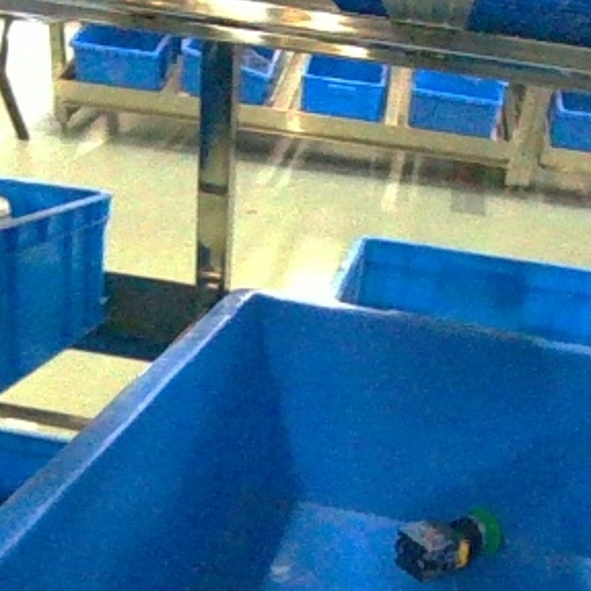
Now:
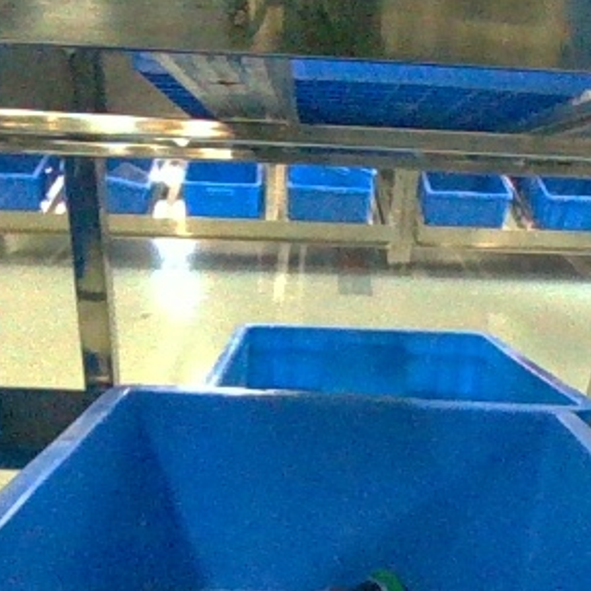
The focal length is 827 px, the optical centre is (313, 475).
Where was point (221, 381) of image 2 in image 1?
[339, 295]
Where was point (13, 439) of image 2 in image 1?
[120, 326]
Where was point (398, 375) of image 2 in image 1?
[513, 308]
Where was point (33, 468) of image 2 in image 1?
[156, 369]
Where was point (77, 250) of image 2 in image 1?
[203, 140]
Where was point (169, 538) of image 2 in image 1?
[272, 448]
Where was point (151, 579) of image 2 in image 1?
[248, 486]
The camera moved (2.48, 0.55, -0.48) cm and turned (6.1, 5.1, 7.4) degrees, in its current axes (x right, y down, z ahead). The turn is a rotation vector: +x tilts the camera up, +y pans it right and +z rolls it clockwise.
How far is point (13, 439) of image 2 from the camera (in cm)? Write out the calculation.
Same point in image 1: (120, 326)
Lens distortion: small
Without the rotation = (120, 326) rotated by (-6.1, -5.1, -7.4) degrees = (31, 444)
Parallax in x = 31 - 13 = 18 px
Pixels from centre = 31 - 313 = -282 px
Depth = (focal length × move right - pixels from centre × move ahead) / parallax = (827 × 2.48 - (-282) × (-0.48)) / 18 = (2050.96 - 135.36) / 18 = 1915.6 / 18 = 106.4 cm
